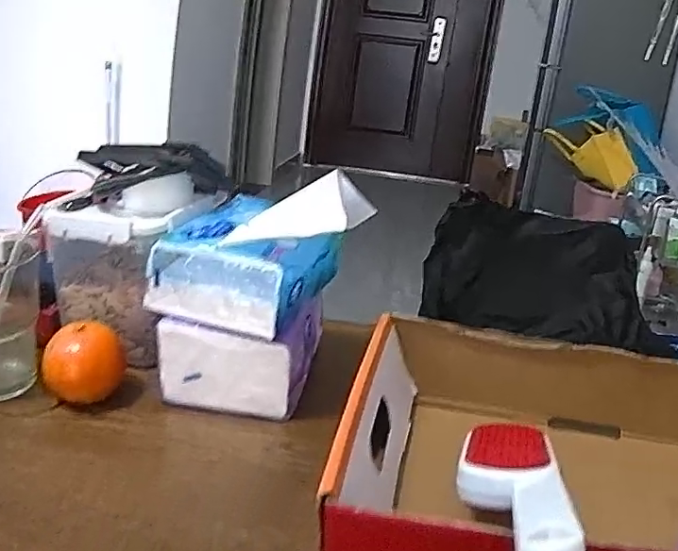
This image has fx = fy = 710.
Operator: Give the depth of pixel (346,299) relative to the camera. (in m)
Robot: 2.718 metres from the camera.
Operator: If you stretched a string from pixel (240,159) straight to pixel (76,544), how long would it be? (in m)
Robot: The distance is about 3.614 metres.
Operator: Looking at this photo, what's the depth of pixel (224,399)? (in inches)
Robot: It's roughly 19.6 inches from the lens.
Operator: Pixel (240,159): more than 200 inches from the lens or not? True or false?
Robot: false
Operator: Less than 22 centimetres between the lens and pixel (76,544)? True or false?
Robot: false
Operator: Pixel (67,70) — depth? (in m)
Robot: Estimated at 2.678 metres.
